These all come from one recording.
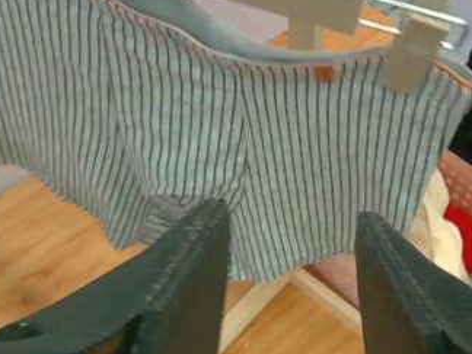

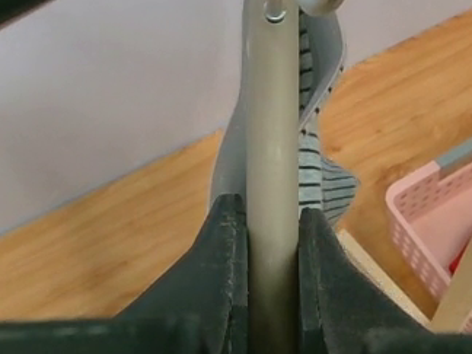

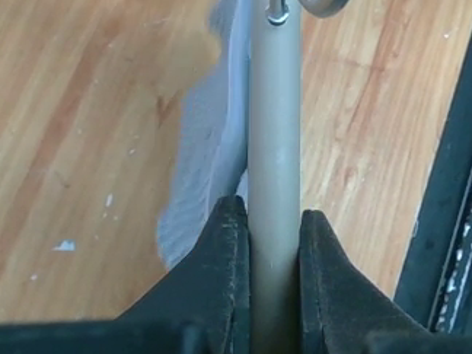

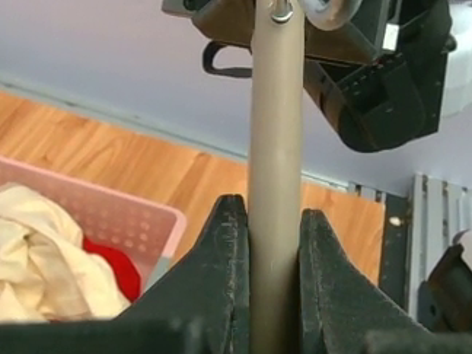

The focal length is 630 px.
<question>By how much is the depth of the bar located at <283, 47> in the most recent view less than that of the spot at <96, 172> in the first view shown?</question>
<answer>32.2 cm</answer>
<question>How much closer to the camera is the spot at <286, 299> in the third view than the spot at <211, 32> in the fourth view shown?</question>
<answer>7.7 cm</answer>
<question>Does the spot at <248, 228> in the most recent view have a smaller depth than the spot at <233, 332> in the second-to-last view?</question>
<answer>nope</answer>
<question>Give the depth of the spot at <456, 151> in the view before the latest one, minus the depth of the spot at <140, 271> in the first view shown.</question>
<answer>36.5 cm</answer>
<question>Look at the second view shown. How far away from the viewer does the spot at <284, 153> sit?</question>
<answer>11.9 cm</answer>
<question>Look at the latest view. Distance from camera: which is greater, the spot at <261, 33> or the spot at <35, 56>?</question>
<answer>the spot at <35, 56></answer>
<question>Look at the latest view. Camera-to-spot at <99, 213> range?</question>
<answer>66.4 cm</answer>
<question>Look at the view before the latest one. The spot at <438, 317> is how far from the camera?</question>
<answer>44.2 cm</answer>
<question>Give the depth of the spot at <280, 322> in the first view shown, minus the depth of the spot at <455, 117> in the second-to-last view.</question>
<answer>22.0 cm</answer>
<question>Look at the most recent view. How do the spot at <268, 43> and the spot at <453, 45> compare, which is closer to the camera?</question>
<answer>the spot at <268, 43></answer>
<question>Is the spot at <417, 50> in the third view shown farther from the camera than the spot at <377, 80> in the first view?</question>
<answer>yep</answer>
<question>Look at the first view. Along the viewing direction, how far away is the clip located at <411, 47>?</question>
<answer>28.6 cm</answer>
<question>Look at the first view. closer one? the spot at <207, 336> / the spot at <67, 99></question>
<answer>the spot at <207, 336></answer>
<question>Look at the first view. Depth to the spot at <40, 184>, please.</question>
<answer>81.5 cm</answer>
